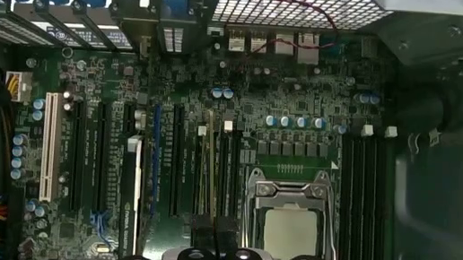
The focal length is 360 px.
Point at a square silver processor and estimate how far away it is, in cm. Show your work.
Position in the image: (287, 215)
Opposite edges: (244, 215), (332, 215)
Size in pixels = 332 − 244 = 88 px
Physical size ≈ 7.4 cm
Depth = focal length × physical size ÷ size in pixels = 360 × 7.4 ÷ 88 = 30.3 cm
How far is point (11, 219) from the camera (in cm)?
26.9
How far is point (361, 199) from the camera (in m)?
0.297
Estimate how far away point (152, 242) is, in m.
0.292
